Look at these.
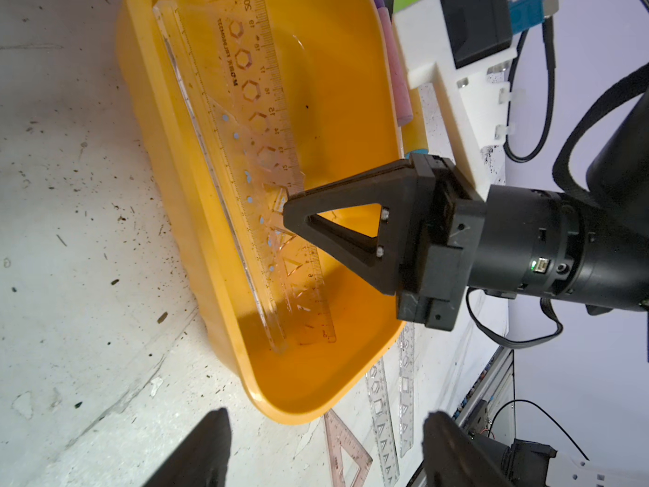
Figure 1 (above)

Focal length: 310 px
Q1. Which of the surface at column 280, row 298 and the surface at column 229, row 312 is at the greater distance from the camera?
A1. surface at column 280, row 298

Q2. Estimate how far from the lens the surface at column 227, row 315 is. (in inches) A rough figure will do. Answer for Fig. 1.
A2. 6

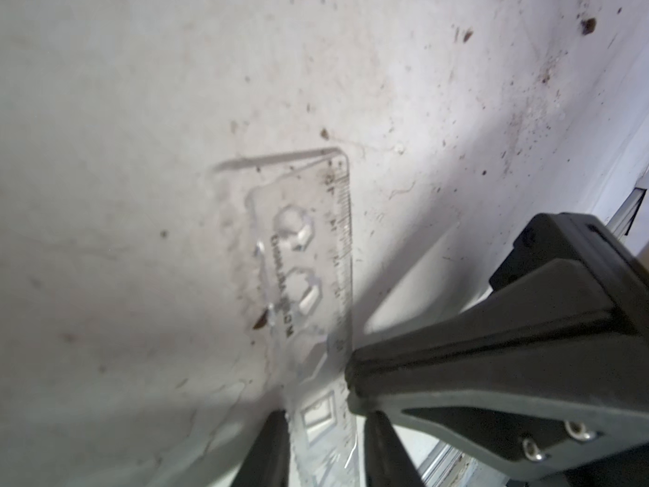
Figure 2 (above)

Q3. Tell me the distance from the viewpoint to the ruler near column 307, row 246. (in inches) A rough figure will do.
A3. 3

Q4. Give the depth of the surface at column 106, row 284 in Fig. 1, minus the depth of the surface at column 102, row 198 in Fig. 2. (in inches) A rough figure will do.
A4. 5

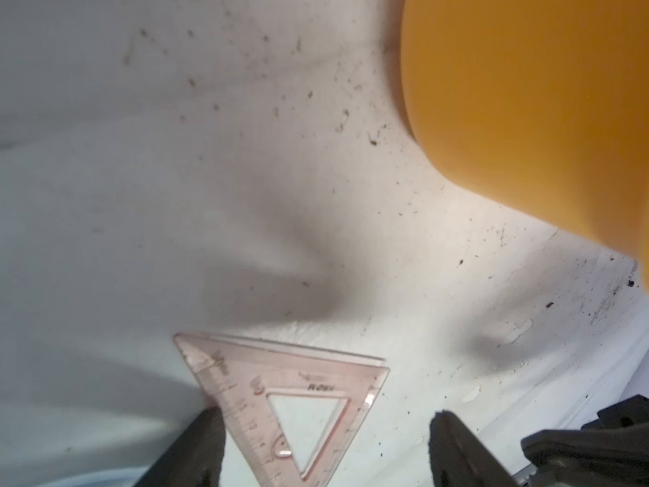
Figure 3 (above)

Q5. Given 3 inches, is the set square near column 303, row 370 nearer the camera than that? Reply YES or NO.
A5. NO

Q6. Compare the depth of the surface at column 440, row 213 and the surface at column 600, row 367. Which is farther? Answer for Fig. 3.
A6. surface at column 600, row 367

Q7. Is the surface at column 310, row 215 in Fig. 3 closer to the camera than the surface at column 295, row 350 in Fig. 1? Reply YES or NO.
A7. YES

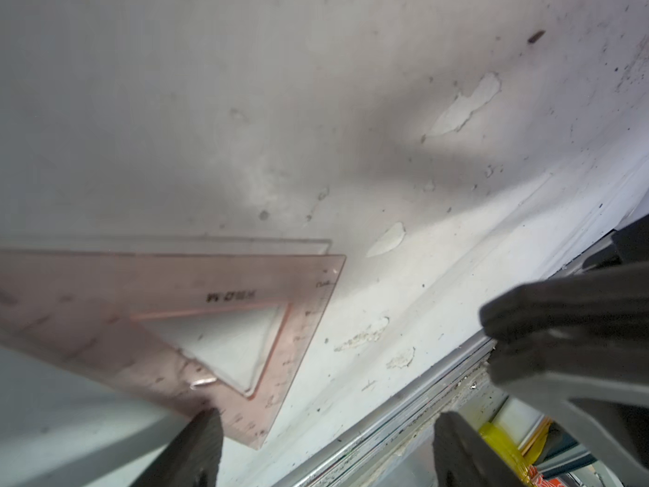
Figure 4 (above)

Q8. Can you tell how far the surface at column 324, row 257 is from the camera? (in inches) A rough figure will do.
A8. 4

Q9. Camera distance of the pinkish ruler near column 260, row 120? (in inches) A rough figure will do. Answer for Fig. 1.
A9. 8

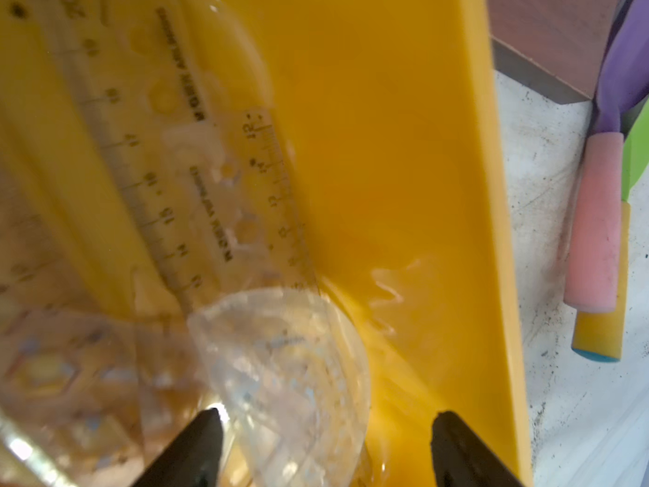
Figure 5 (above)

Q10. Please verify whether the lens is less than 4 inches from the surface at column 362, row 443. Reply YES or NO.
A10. NO

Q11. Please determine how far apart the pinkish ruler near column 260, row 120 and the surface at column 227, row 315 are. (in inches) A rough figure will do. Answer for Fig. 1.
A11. 5

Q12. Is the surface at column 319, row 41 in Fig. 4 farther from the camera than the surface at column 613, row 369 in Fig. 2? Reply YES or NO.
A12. NO

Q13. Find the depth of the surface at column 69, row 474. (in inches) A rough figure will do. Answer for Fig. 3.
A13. 3

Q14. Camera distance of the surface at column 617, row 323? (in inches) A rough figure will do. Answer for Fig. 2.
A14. 4

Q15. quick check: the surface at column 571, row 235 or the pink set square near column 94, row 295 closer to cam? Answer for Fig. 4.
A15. pink set square near column 94, row 295

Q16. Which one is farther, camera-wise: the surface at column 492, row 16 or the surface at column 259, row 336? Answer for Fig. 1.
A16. surface at column 259, row 336

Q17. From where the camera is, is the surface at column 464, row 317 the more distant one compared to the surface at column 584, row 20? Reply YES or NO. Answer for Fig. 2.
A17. NO

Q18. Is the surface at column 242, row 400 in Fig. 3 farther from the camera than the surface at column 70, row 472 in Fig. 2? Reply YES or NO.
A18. YES

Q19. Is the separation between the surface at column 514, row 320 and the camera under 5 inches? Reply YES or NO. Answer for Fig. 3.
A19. NO

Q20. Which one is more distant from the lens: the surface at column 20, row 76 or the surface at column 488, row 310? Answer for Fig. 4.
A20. surface at column 488, row 310

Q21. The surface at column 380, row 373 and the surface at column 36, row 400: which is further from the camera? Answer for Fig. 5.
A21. surface at column 380, row 373

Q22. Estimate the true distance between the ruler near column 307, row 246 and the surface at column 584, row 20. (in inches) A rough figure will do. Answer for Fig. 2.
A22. 6

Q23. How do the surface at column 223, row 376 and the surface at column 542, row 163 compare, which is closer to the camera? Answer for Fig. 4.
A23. surface at column 223, row 376

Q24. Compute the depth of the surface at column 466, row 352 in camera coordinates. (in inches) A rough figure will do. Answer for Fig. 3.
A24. 7

